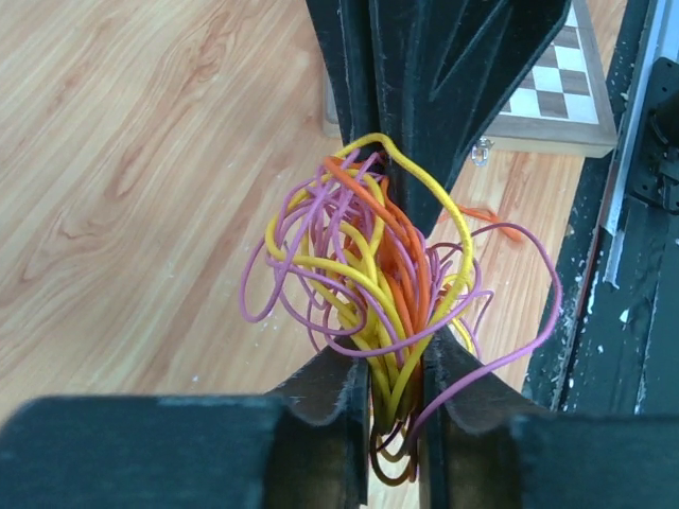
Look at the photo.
<question>How far to the left or right of where the gripper is pointing is the chessboard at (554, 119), in m? Roughly is fine. Reply in plain English.</question>
<answer>Should be 0.15 m right.</answer>
<question>What is the depth gap between the gripper fingertips and the chessboard, along the approach direction only, in m? Roughly is fine. Reply in plain English.</question>
<answer>Looks like 0.31 m.</answer>
